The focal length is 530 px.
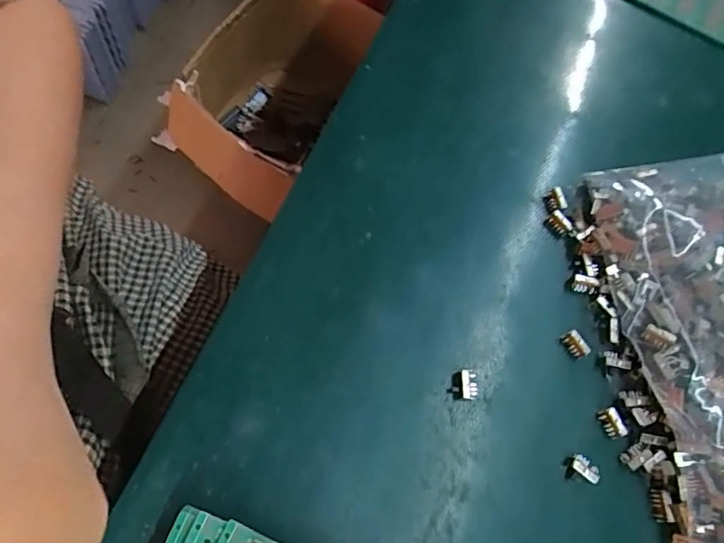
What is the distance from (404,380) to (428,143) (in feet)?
0.45

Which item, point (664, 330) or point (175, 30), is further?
point (175, 30)

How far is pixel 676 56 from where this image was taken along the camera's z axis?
335 millimetres

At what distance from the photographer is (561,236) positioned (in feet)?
0.94

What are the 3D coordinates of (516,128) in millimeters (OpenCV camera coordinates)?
(92, -85, 314)

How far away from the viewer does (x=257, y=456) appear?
0.741 ft

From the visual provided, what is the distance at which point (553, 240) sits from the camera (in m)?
0.29

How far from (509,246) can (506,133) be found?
0.08 meters

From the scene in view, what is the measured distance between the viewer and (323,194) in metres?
0.27

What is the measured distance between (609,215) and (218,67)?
1112 millimetres

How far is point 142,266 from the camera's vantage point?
14.21 inches

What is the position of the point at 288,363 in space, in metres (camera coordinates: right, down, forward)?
(-0.034, 0.042, 0.241)

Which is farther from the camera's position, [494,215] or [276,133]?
[276,133]

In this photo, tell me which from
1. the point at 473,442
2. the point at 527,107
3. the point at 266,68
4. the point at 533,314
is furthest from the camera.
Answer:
the point at 266,68

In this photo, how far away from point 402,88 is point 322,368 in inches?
6.84

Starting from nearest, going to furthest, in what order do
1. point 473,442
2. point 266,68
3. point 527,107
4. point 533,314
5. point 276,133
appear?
point 473,442, point 533,314, point 527,107, point 276,133, point 266,68

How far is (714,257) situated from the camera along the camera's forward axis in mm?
269

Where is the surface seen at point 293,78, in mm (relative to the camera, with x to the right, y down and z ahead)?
(-147, -411, 1122)

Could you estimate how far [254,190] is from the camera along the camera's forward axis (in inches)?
33.70

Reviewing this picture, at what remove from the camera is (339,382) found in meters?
0.24

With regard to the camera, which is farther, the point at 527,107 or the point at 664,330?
the point at 527,107

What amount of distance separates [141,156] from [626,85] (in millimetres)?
902

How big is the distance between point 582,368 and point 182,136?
0.78 metres
